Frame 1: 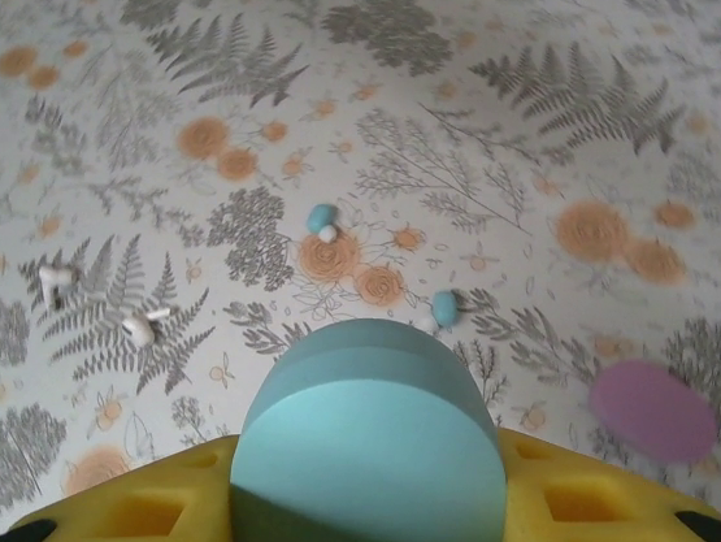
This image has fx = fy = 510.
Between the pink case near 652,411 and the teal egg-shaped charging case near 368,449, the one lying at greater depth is the pink case.
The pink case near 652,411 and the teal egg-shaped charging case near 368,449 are 0.246 m apart.
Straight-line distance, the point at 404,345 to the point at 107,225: 0.348 m.
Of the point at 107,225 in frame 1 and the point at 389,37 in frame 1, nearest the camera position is the point at 107,225 in frame 1.
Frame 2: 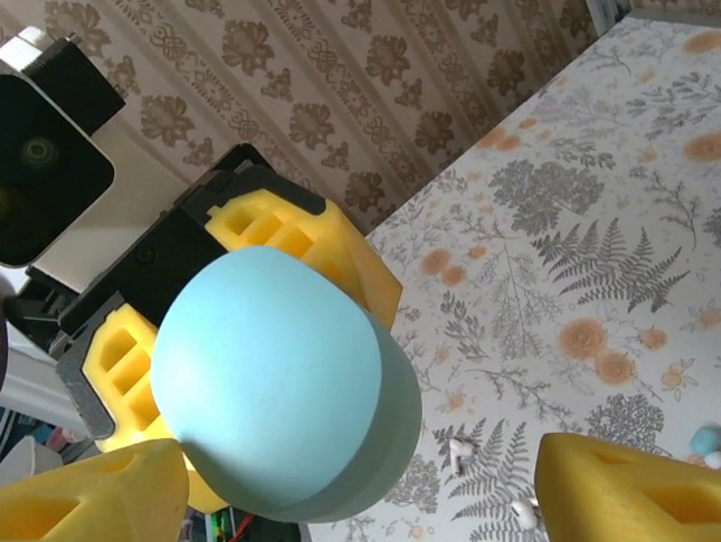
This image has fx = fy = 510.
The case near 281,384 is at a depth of 0.083 m.
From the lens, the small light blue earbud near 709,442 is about 0.350 m away.
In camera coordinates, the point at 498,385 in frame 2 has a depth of 0.478 m.
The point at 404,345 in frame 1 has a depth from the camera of 0.081 m.
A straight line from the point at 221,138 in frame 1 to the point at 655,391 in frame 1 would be 0.336 m long.
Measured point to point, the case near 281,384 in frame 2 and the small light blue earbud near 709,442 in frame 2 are 0.382 m apart.
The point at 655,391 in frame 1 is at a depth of 0.264 m.
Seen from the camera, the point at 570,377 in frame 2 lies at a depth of 0.443 m.
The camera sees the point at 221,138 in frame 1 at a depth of 0.392 m.
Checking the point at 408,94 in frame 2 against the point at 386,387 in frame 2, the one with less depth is the point at 386,387 in frame 2.
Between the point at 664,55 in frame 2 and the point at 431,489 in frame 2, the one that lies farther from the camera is the point at 664,55 in frame 2.
